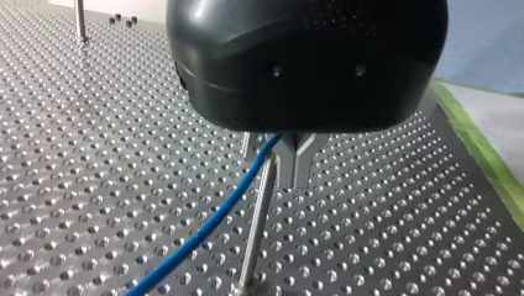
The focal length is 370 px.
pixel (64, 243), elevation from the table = 0 millimeters.
